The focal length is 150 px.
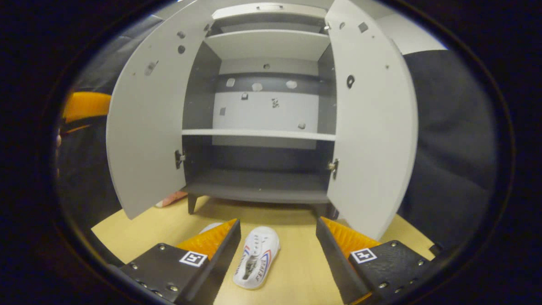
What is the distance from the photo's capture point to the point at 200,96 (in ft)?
1.600

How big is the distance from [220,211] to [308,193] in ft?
1.078

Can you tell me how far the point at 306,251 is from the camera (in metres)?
0.298

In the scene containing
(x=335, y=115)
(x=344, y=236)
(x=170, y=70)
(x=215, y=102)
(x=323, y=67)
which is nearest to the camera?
(x=344, y=236)

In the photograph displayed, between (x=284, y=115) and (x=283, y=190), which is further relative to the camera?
(x=284, y=115)

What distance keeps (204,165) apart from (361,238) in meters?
0.611

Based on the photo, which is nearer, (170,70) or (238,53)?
(170,70)

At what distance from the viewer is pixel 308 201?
39.6cm

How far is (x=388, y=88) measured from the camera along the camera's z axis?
0.509ft

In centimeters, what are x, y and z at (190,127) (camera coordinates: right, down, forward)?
(-28.4, -10.4, 45.3)

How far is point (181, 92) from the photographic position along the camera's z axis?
0.351 meters

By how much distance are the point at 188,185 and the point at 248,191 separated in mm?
210

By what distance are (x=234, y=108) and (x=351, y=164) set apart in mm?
567

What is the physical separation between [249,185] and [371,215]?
1.231ft

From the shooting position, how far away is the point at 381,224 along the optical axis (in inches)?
6.09

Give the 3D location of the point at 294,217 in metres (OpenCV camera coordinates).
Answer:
(0.083, 0.260, 0.466)

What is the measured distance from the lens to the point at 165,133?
12.31 inches

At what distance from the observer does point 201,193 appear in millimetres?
394

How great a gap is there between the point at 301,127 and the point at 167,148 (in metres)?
0.542

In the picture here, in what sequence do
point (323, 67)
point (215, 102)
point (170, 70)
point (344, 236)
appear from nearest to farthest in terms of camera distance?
point (344, 236), point (170, 70), point (323, 67), point (215, 102)

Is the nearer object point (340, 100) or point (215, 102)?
point (340, 100)

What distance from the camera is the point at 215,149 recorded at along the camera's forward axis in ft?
2.152

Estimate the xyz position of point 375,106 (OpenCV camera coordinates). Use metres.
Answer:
(0.185, -0.097, 0.200)
